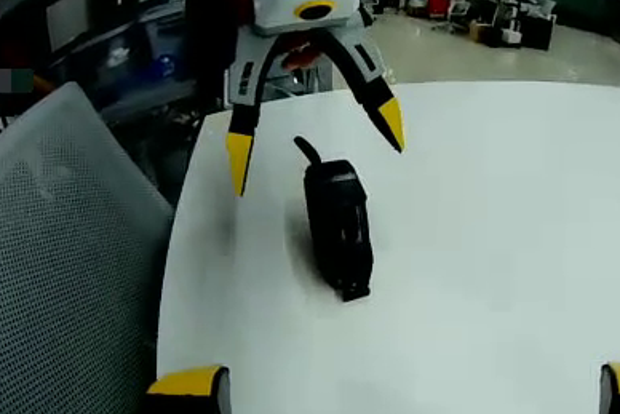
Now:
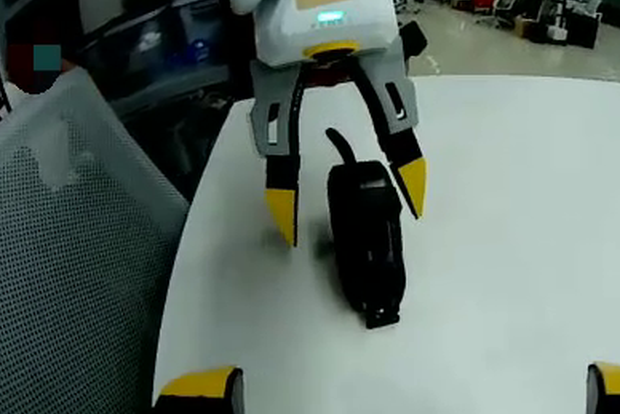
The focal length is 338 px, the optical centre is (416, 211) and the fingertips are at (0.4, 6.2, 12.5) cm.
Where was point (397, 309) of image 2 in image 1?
[367, 283]
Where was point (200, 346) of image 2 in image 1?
[186, 342]
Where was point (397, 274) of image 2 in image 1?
[365, 253]
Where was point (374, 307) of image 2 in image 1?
[348, 282]
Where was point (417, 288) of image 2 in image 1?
[384, 269]
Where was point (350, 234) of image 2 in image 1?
[326, 219]
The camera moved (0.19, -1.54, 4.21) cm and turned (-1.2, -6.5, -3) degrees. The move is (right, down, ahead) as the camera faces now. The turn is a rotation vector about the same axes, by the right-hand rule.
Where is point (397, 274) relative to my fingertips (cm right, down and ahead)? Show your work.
Same point in image 1: (365, 253)
Lens distortion: small
Without the rotation = (365, 253) rotated by (1.2, 6.5, 3) degrees = (402, 244)
Parallax in y = 244 - 274 = -30 px
Pixels from centre = 244 - 211 = 33 px
Depth = (focal length * move down - pixels from centre * move ahead) / parallax = (338 * (-1.54) - 33 * 4.21) / (-30) = (-520.52 - 138.93) / (-30) = -659.45 / (-30) = 22.0 cm
Right of the camera = (x - centre x) * depth / focal length = (397 - 416) * 22.0 / 338 = -1.2 cm
Down from the camera = (y - centre y) * depth / focal length = (274 - 211) * 22.0 / 338 = 4.1 cm
Offset = (right, down, depth) - fingertips = (-1.2, 4.1, 22.0) - (0.4, 6.2, 12.5) = (-1.6, -2.1, 9.5) cm
Between the fingers? no
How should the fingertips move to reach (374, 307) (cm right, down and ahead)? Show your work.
Same point in image 1: (348, 282)
Lens distortion: small
Without the rotation = (348, 282) rotated by (1.2, 6.5, 3) degrees = (384, 271)
Parallax in y = 271 - 307 = -36 px
Pixels from centre = 271 - 211 = 60 px
Depth = (focal length * move down - pixels from centre * move ahead) / parallax = (338 * (-1.54) - 60 * 4.21) / (-36) = (-520.52 - 252.6) / (-36) = -773.12 / (-36) = 21.5 cm
Right of the camera: about -2.7 cm
Down from the camera: about 6.3 cm
Offset = (right, down, depth) - fingertips = (-2.7, 6.3, 21.5) - (0.4, 6.2, 12.5) = (-3.1, 0.1, 9.0) cm
Between the fingers? no
